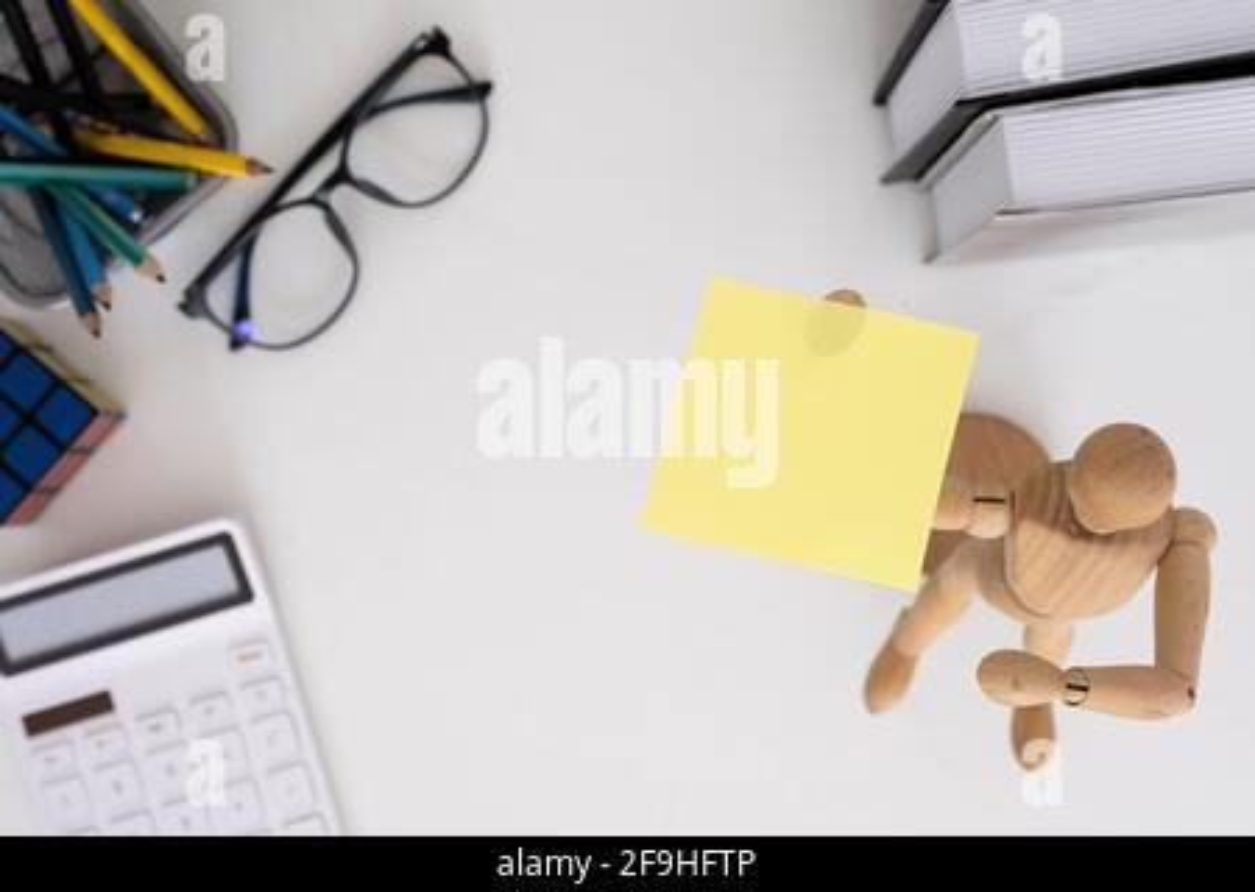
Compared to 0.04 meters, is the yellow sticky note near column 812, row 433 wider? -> Yep
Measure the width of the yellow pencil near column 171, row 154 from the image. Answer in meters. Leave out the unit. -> 0.008
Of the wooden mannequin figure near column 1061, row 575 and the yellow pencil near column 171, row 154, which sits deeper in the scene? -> yellow pencil
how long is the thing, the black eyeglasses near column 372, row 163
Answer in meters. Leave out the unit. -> 0.132
